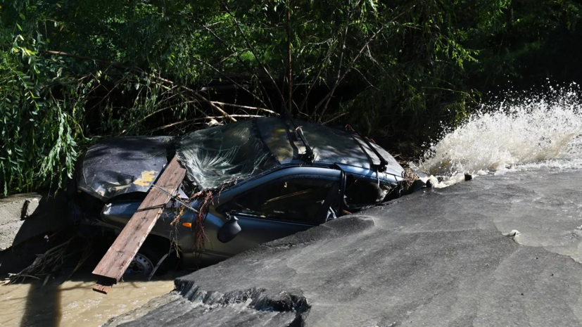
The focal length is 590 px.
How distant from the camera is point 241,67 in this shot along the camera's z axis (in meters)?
10.0

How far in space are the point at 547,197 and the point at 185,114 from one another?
202 inches

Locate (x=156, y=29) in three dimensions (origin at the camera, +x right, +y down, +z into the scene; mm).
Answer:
(-1716, -1707, 7547)

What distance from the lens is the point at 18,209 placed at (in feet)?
22.1

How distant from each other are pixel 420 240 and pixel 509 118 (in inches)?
202

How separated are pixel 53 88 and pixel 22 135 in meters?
1.03

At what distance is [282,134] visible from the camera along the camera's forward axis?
260 inches

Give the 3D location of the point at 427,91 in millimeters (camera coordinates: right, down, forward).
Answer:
(2299, -1221, 9953)

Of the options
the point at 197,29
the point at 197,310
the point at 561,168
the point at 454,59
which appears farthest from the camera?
the point at 454,59

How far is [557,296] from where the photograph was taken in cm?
314

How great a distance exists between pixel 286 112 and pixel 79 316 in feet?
10.5

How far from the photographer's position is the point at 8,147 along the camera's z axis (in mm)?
6516

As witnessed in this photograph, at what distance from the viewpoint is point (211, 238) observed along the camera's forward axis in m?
5.93

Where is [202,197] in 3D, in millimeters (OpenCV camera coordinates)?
(-889, 339, 5926)

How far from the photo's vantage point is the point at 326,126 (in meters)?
7.26

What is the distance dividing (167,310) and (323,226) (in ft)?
6.17

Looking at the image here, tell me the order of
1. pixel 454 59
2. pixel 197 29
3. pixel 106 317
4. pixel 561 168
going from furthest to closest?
pixel 454 59, pixel 197 29, pixel 561 168, pixel 106 317

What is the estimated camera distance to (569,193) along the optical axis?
5.26m

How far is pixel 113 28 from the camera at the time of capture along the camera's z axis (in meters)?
8.14

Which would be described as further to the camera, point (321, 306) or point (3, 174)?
point (3, 174)

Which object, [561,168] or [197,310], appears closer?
[197,310]

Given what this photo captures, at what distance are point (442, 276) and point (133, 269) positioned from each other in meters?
3.80

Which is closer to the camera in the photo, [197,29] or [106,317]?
[106,317]
